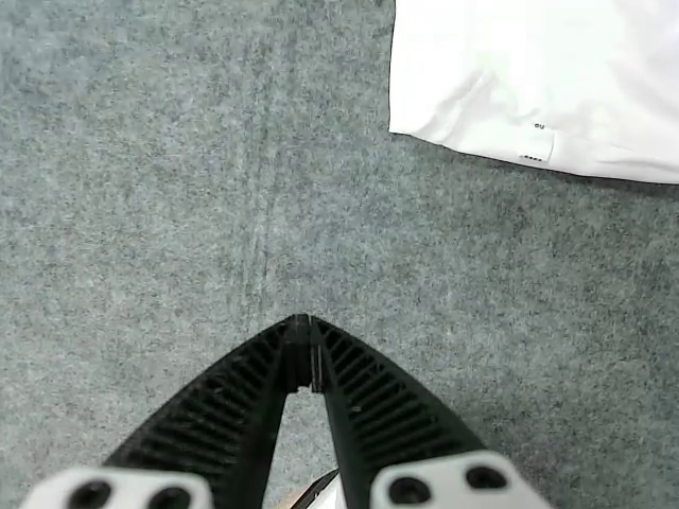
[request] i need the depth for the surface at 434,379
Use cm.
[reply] 24.0 centimetres
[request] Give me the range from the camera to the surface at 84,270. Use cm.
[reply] 24.8 centimetres
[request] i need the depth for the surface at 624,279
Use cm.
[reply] 22.8 centimetres
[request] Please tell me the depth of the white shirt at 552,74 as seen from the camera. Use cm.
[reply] 21.9 centimetres
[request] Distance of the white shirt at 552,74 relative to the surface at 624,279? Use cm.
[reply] 10.1 centimetres
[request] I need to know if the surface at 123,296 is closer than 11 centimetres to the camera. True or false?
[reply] False
